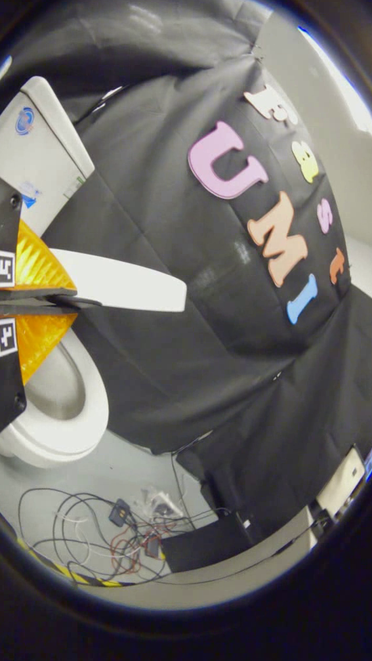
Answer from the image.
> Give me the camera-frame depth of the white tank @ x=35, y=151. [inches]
7.1 inches
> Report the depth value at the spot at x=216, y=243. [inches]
28.6 inches
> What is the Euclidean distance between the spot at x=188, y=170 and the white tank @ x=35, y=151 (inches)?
22.8 inches
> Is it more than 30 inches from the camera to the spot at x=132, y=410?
Yes
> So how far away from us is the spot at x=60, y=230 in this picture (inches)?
21.7 inches
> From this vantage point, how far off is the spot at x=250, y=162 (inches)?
24.1 inches
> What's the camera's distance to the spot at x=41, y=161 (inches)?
8.5 inches
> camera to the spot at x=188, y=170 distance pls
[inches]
23.4 inches
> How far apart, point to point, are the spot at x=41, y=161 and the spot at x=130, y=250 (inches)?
18.2 inches
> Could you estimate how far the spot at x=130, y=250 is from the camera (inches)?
26.3 inches
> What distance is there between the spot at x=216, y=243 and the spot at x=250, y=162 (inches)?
15.3 inches
